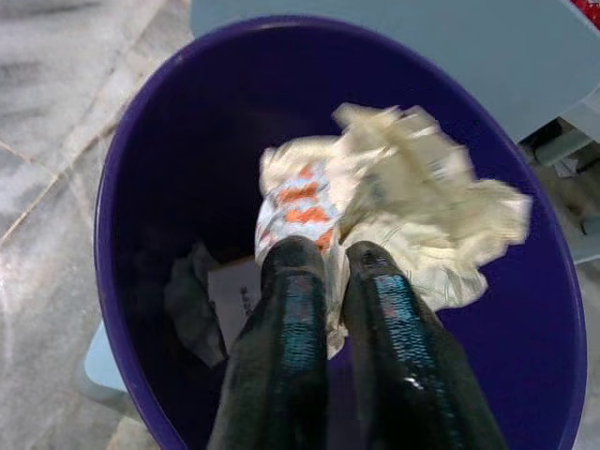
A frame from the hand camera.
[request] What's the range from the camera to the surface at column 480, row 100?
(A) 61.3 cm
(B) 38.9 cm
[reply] B
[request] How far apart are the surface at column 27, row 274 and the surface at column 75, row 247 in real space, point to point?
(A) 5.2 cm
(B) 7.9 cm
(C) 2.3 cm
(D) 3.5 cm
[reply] B
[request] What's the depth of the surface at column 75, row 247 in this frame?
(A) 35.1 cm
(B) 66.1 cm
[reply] B
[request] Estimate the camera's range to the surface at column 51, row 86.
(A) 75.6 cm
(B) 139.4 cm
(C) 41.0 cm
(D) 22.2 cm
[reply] A
